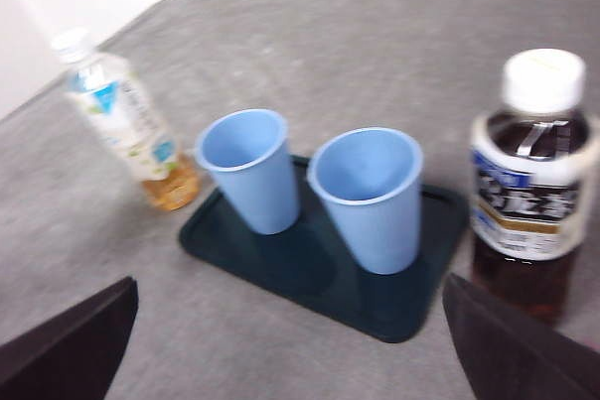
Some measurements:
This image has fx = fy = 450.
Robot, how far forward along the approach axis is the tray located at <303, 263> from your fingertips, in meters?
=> about 0.25 m
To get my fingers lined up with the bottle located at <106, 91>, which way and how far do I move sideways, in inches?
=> 6 in left
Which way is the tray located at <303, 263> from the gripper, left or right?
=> right
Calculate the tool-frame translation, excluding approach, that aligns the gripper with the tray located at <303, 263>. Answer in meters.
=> 0.01 m right and 0.14 m down
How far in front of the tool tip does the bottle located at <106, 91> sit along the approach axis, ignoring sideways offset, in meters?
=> about 0.29 m
